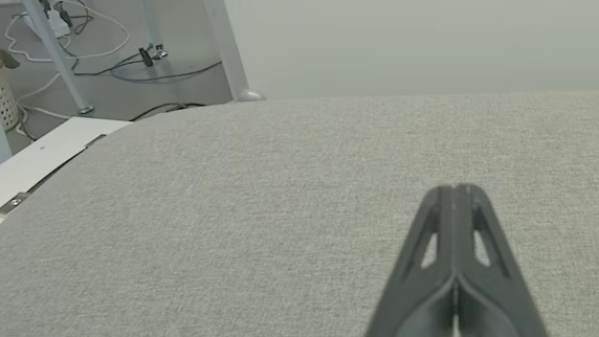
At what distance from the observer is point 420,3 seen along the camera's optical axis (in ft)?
2.10

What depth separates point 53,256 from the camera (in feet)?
1.24

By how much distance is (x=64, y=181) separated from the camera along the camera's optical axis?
0.48 meters

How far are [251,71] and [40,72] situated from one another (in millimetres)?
1210

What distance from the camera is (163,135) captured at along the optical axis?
498 mm

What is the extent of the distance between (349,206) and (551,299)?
0.466 ft

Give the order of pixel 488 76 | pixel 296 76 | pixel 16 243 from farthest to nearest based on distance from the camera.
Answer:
pixel 296 76 → pixel 488 76 → pixel 16 243

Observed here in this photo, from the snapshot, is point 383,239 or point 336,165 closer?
point 383,239

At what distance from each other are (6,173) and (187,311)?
0.72m

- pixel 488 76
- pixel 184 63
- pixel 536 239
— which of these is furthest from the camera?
pixel 184 63

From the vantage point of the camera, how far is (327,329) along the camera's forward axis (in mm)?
264

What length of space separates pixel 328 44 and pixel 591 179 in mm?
483

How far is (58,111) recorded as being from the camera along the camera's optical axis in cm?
151.0

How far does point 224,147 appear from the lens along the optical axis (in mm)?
444

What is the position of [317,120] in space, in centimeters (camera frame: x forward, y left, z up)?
(45.2, -1.7, 4.2)

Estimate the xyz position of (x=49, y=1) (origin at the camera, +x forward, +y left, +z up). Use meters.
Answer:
(2.230, 0.933, 0.645)

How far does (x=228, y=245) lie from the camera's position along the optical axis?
0.34m

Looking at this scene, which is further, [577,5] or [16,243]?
[577,5]

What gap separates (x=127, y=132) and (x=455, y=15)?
40.5cm

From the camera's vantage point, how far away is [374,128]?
0.42 m

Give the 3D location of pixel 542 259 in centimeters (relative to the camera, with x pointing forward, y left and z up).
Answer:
(25.9, -13.3, -5.1)

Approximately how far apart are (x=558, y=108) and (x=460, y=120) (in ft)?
0.29

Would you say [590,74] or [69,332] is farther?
[590,74]
